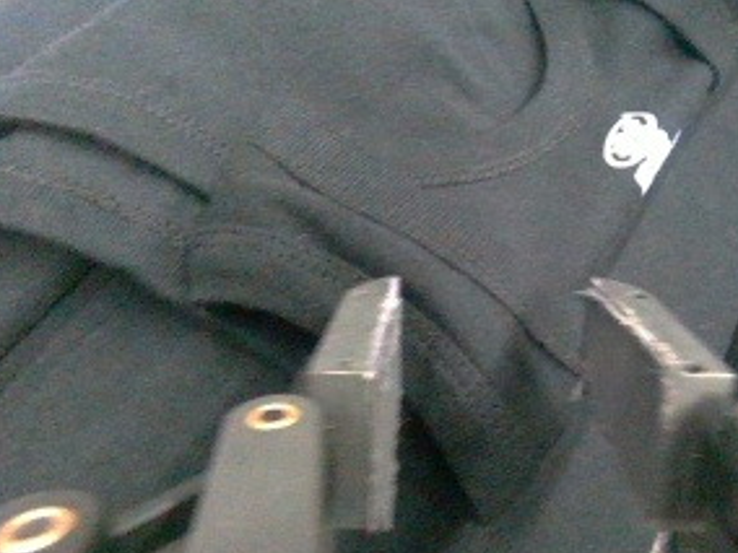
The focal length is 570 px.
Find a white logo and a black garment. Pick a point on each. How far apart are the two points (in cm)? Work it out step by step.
White logo: pixel (637, 144), depth: about 16.2 cm
Black garment: pixel (284, 133), depth: about 12.7 cm
Gap in the image plane: about 9.2 cm
Depth gap = 16.2 - 12.7 = 3.5 cm
Total distance = sqrt(gap in the image plane^2 + depth gap^2) = sqrt(9.2^2 + 3.5^2) = 9.8 cm
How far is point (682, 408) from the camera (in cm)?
7.4
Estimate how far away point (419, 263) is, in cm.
11.9
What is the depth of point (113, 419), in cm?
11.9
